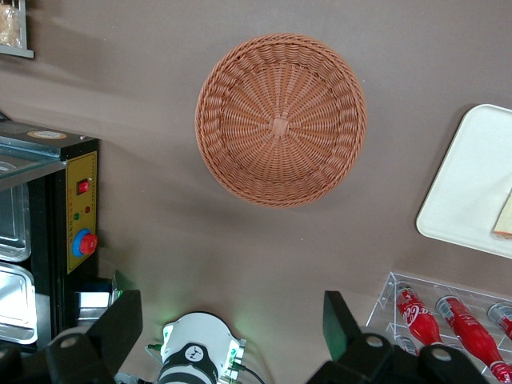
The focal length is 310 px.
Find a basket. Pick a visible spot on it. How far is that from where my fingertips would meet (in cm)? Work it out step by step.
Where the fingertips would meet: at (235, 295), depth ~ 16.3 cm
Basket: at (282, 108), depth ~ 56.7 cm
Forward = object depth - fingertip depth = 56.7 - 16.3 = 40.4 cm
Right of the fingertips ~ 5.6 cm
Down from the fingertips ~ -21.3 cm
Distance = sqrt(forward**2 + right**2 + down**2) = sqrt(40.4**2 + 5.6**2 + (-21.3)**2) = 46.0 cm
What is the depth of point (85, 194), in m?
0.597
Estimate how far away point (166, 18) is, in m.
0.542
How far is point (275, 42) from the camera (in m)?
0.490
